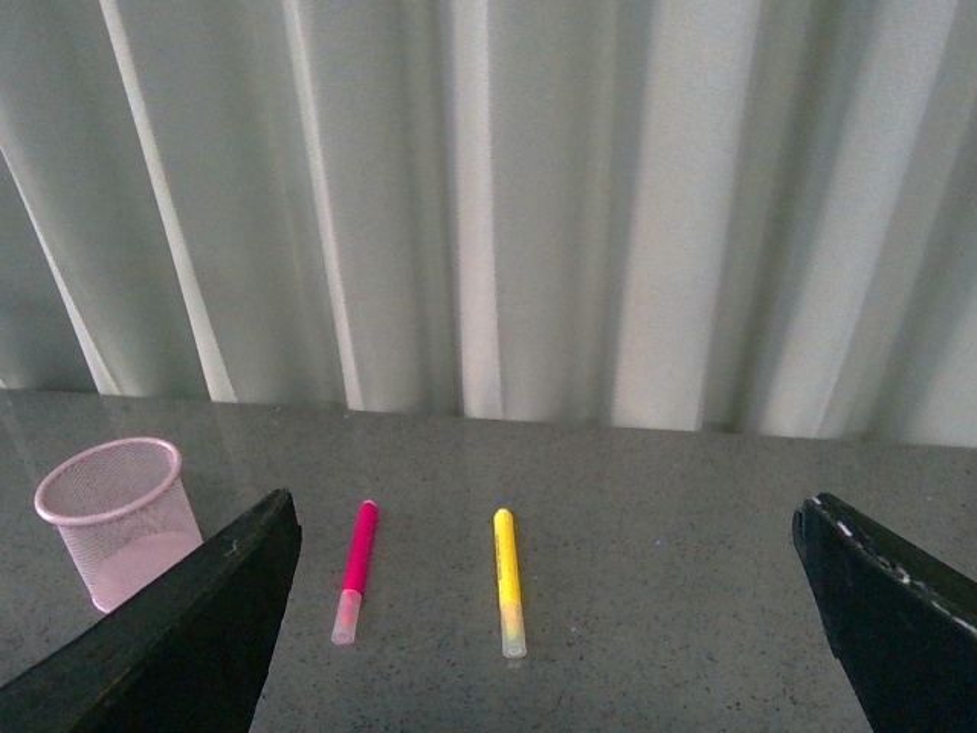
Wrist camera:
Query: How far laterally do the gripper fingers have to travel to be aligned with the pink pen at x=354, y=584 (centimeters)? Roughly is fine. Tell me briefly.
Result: Something like 11 centimeters left.
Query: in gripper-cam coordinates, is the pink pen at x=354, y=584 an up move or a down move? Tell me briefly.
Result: Needs to go down.
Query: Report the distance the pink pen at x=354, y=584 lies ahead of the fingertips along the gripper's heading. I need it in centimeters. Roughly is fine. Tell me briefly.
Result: 23 centimeters from the fingertips.
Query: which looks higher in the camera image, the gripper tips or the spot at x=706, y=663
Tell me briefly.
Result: The gripper tips are higher in the camera image.
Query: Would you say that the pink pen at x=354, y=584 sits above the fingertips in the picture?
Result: No.
